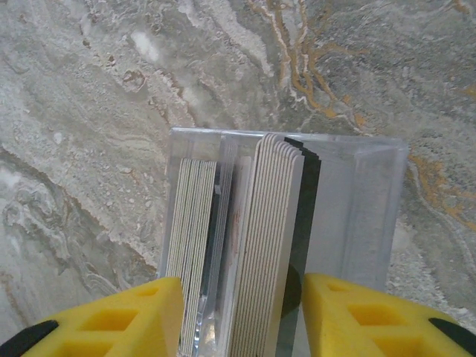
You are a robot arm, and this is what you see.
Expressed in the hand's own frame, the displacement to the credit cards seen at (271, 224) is 0.9 centimetres to the right, 2.3 centimetres up and 0.3 centimetres forward.
